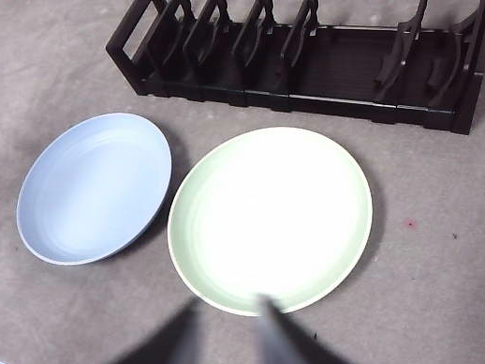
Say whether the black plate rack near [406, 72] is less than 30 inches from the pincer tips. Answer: Yes.
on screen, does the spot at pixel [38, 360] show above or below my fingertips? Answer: Below.
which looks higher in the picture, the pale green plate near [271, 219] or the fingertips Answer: The pale green plate near [271, 219].
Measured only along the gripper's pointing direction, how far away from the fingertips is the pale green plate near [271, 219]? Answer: 11.2 inches.
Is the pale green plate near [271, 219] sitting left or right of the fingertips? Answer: Right.
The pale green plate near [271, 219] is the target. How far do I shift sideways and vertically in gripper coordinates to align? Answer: Right 1.4 inches, then down 3.1 inches.
